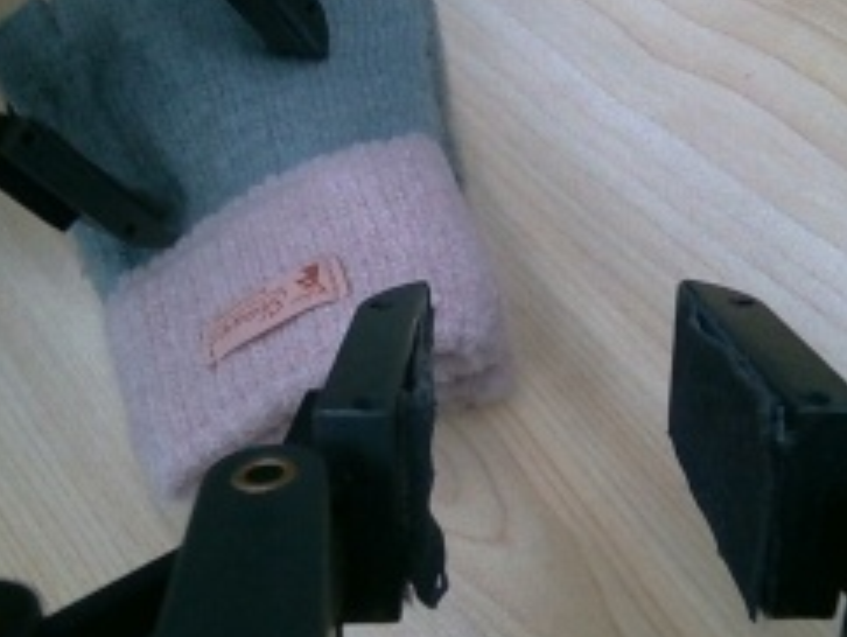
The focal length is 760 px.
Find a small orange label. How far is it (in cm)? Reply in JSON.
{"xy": [313, 285], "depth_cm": 14.9}
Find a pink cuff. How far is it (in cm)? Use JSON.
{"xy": [229, 316], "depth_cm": 15.3}
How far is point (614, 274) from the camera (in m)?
0.179
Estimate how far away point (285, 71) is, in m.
0.194
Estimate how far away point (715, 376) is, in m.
0.086
